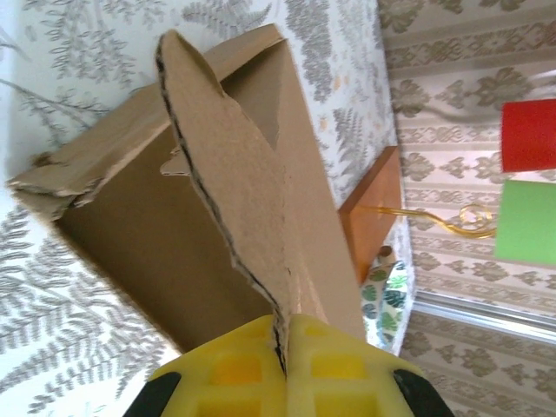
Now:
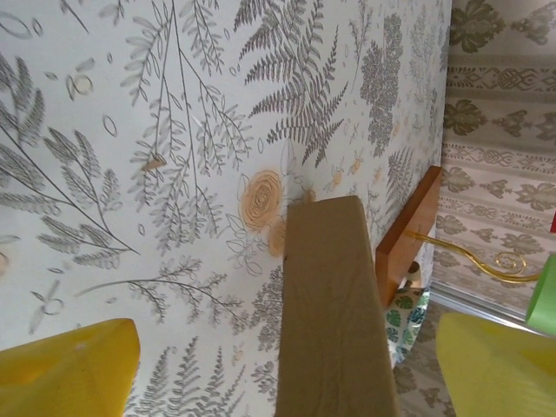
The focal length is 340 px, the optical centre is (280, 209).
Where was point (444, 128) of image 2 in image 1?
[394, 111]
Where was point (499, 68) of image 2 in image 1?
[429, 42]
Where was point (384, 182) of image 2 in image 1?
[332, 135]
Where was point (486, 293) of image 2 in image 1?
[473, 293]
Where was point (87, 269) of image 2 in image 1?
out of view
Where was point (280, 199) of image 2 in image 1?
hidden
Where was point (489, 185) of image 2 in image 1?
[448, 166]
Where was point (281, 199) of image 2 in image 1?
hidden
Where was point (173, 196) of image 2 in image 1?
[70, 16]
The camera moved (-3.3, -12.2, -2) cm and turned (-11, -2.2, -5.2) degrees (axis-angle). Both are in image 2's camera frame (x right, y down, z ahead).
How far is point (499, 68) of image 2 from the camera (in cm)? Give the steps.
Match in image 1: (429, 42)
Lens distortion: small
Without the rotation = (429, 42) rotated by (11, 2.2, 5.2) degrees = (484, -35)
Shift in y = -35 - 68 = -103 px
Pixels from centre = -35 - 209 = -244 px
Depth = (focal length * move down - pixels from centre * move ahead) / shift = (340 * (-12.2) - (-244) * (-2)) / (-103) = (-4148 - 488) / (-103) = -4636 / (-103) = 45.0 cm
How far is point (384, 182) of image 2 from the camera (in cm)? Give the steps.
Match in image 1: (332, 135)
Lens distortion: small
Without the rotation = (332, 135) rotated by (11, 2.2, 5.2) degrees = (359, 68)
Shift in y = 68 - 182 = -114 px
Pixels from centre = 68 - 209 = -141 px
Depth = (focal length * move down - pixels from centre * move ahead) / shift = (340 * (-12.2) - (-141) * (-2)) / (-114) = (-4148 - 282) / (-114) = -4430 / (-114) = 38.9 cm
